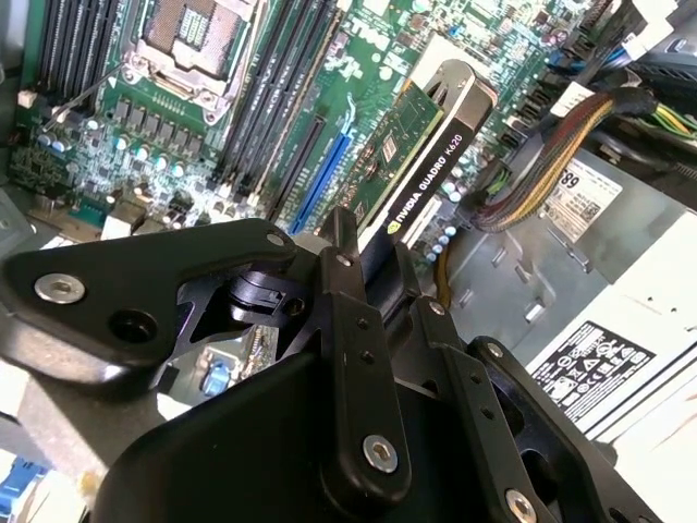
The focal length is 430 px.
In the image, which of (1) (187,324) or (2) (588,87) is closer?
(1) (187,324)

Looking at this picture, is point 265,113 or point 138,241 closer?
point 138,241

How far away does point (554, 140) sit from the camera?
9.49 inches

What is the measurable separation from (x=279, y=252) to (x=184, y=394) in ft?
0.554

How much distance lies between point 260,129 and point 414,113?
184 millimetres

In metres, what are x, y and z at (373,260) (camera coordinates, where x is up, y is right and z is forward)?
(0.000, 0.008, 0.141)

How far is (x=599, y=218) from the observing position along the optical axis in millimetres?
227

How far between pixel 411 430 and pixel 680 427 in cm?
99.9

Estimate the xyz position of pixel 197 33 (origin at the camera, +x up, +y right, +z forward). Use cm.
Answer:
(14.3, -9.4, 26.9)

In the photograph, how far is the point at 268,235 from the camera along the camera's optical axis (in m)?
0.110

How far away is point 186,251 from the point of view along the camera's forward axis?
88 millimetres

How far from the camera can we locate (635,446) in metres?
0.828

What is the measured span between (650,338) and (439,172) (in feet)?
0.541

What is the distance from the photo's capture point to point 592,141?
0.887ft

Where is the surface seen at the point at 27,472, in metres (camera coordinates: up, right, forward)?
(-0.156, -0.235, 0.314)

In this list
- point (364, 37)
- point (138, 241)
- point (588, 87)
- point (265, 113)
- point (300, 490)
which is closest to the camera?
point (300, 490)

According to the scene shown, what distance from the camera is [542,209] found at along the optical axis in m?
0.272

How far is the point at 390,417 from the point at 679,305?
0.680 ft

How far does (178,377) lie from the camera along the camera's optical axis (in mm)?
248

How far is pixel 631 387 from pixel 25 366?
10.73 inches

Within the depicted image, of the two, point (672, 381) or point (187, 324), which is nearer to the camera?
point (187, 324)

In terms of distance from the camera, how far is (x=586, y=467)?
0.086m

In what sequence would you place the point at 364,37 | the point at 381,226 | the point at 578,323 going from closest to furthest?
the point at 381,226, the point at 578,323, the point at 364,37
